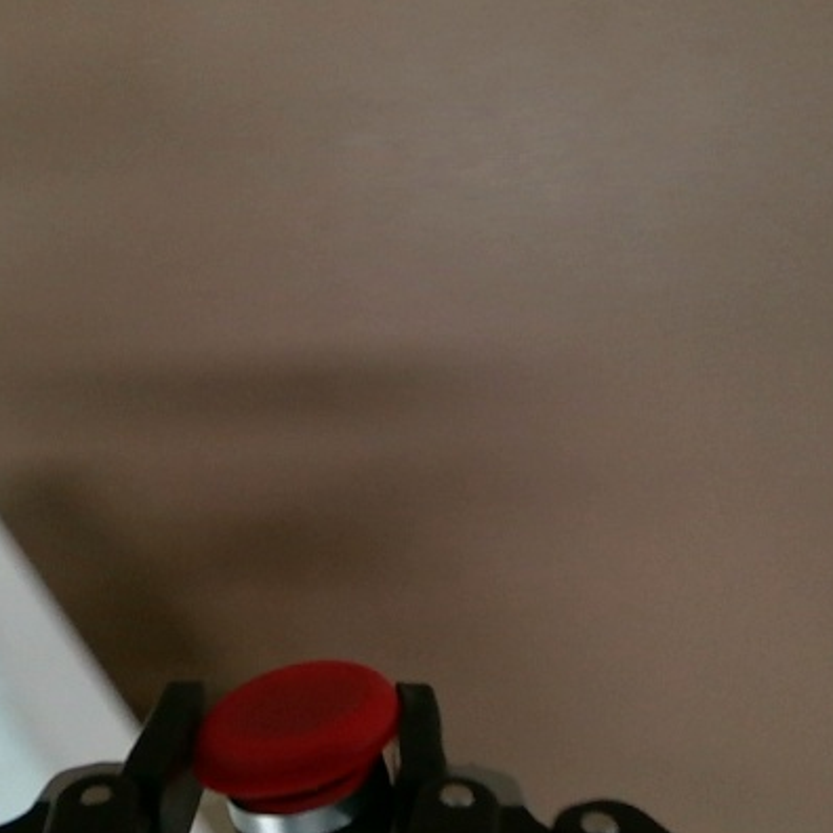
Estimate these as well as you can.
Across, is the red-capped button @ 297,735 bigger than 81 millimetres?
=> No.
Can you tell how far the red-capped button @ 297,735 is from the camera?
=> About 13.8 centimetres.
